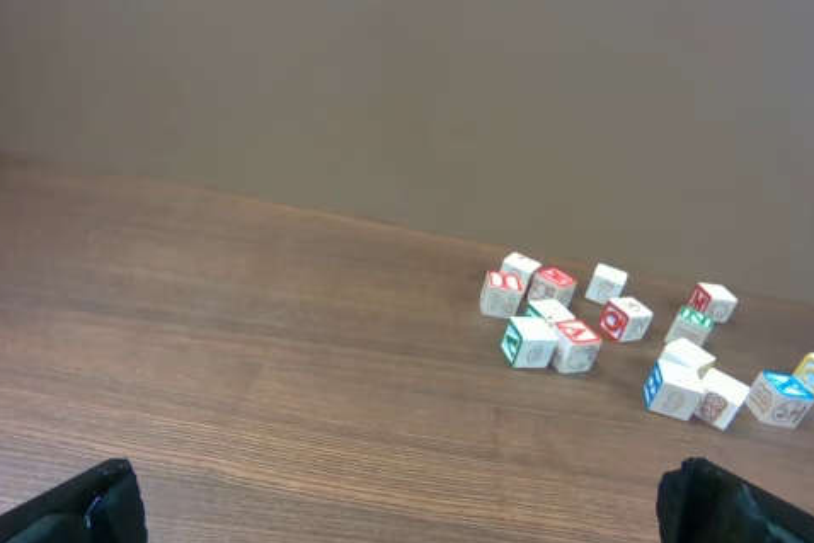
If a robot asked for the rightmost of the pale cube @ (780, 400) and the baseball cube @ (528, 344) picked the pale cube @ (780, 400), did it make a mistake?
No.
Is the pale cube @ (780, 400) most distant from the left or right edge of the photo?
Left.
